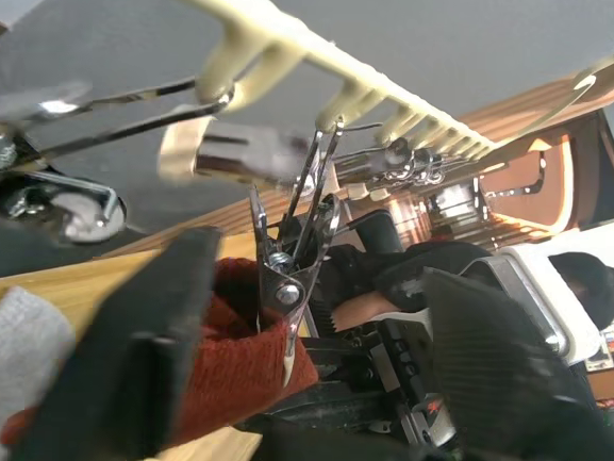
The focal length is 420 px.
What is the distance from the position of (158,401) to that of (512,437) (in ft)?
0.18

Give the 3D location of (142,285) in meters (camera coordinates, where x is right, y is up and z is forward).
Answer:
(-0.029, -0.010, 0.074)

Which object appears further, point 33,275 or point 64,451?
point 33,275

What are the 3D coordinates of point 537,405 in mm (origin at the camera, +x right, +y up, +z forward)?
(34, -26, 62)

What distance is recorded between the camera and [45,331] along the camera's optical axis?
271 millimetres

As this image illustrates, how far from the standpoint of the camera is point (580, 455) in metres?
0.06

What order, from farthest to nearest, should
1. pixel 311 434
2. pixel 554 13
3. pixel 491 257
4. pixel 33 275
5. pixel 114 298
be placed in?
pixel 554 13, pixel 33 275, pixel 491 257, pixel 114 298, pixel 311 434

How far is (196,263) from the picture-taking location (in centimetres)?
8.2

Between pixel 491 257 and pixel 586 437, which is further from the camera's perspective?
pixel 491 257

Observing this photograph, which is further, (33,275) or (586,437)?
(33,275)

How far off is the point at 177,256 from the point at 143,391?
0.092ft

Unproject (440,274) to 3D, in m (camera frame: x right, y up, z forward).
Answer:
(0.032, -0.010, 0.101)

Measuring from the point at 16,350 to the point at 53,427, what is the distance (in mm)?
253

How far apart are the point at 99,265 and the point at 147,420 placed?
0.969ft

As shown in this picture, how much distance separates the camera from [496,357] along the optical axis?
0.07 meters

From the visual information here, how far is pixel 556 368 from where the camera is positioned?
0.218 ft

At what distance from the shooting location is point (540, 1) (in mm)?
443

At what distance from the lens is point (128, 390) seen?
2.43 inches

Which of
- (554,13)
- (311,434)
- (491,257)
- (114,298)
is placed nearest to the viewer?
(311,434)

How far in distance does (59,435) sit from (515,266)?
144mm

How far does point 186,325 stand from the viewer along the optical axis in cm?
6.8

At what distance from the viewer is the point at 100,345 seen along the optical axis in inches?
2.50
